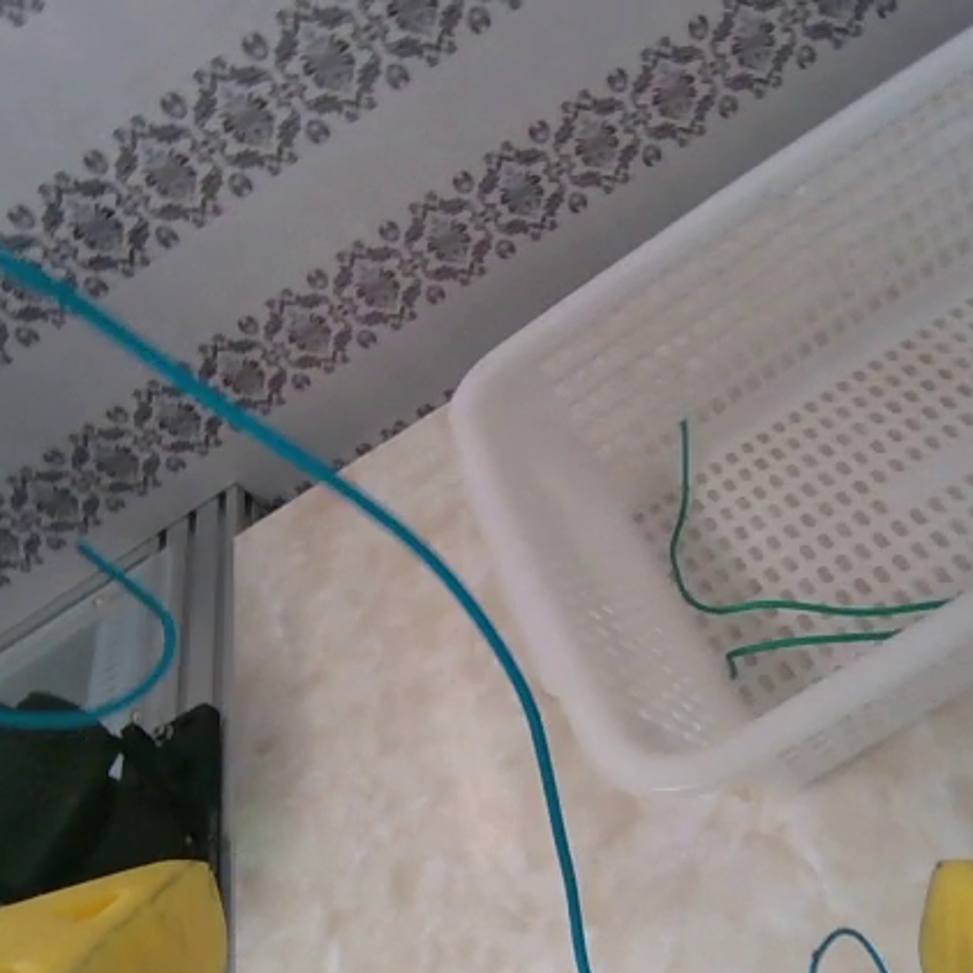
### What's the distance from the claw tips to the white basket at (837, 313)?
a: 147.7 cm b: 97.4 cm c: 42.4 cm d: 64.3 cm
c

